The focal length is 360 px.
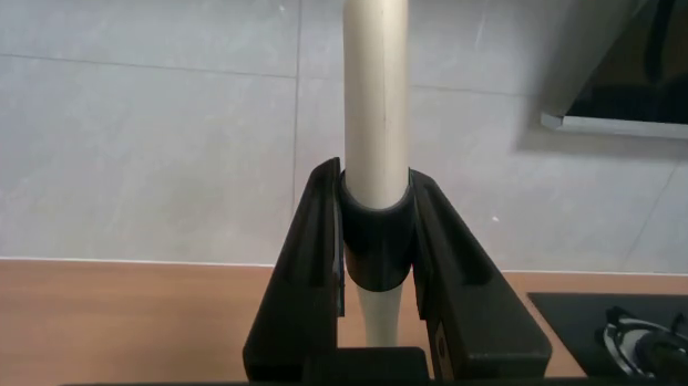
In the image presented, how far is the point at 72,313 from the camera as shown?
1.905ft

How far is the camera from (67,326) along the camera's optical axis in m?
0.559

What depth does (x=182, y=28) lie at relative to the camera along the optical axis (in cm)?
58.6

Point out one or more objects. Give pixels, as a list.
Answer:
- utensil [375, 92]

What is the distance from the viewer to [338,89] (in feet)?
2.143

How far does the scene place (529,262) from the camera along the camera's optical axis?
3.006 ft

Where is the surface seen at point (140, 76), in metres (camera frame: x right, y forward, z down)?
(-0.350, 0.615, -0.200)

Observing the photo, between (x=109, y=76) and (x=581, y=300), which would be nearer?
(x=109, y=76)

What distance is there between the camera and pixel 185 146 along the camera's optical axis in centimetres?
68.0

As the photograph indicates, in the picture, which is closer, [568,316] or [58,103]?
[58,103]

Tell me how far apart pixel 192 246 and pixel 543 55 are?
0.809m

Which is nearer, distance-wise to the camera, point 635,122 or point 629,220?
point 635,122

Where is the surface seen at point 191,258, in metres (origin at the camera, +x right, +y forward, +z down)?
(-0.342, 0.800, 0.147)

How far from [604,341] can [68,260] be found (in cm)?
109.2

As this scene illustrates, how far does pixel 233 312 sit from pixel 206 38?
47.5cm

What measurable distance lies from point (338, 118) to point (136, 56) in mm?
359

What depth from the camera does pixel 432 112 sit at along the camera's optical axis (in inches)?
27.22

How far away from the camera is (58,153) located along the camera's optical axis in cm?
66.3
